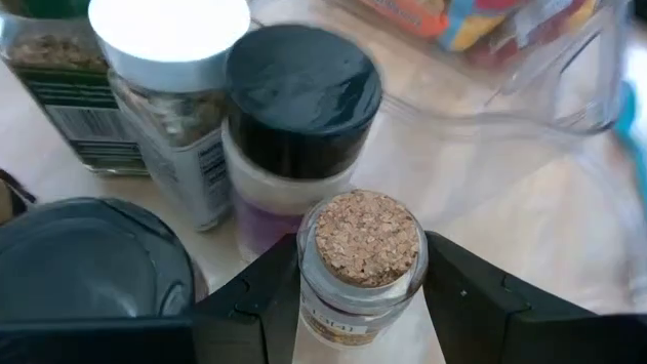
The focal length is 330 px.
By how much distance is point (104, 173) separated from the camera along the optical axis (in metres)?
0.18

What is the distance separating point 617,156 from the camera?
0.26 metres

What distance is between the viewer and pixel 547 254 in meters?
0.20

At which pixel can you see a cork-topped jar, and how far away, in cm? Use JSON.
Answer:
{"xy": [366, 253], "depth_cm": 8.3}

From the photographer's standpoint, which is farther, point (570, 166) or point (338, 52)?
point (570, 166)

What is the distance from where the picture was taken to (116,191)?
0.18 m

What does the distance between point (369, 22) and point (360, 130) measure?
0.761 feet

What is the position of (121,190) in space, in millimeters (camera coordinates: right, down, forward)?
(-108, 4, 177)

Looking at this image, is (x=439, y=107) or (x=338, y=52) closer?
(x=338, y=52)

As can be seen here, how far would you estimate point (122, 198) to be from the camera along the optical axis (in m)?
0.17

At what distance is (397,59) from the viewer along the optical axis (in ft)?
0.88

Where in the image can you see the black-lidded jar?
(299, 100)

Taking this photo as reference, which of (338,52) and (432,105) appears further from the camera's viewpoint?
(432,105)

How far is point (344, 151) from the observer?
3.78 inches

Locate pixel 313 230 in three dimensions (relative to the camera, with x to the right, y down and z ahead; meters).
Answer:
(-0.003, 0.013, 0.090)

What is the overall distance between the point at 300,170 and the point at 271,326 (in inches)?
1.75

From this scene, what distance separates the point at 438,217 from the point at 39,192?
0.22 m

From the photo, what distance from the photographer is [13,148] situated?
0.18 m

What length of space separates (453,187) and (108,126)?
7.65 inches
